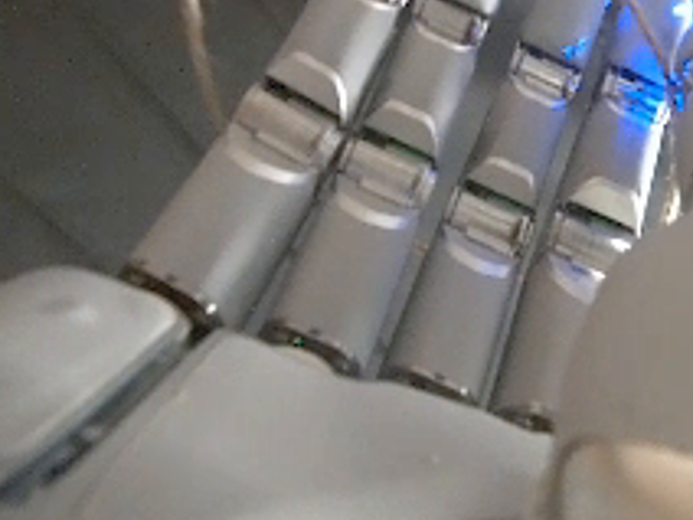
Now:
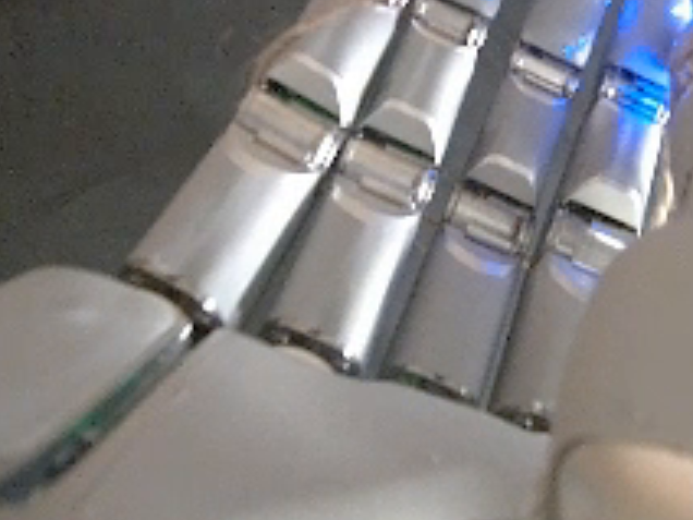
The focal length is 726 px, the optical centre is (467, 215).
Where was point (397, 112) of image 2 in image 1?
moved
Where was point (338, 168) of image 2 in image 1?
moved
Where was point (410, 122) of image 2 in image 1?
moved
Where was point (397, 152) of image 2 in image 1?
moved
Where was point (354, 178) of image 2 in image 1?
moved
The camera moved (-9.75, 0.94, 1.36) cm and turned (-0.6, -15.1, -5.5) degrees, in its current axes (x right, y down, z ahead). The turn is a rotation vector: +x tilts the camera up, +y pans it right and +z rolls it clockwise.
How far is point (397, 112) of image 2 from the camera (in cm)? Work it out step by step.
Same point in image 1: it moved, so can't triangulate
Depth by eye: about 11.3 cm
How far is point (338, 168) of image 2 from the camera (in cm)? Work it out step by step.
Same point in image 1: it moved, so can't triangulate
Depth by eye: about 10.8 cm
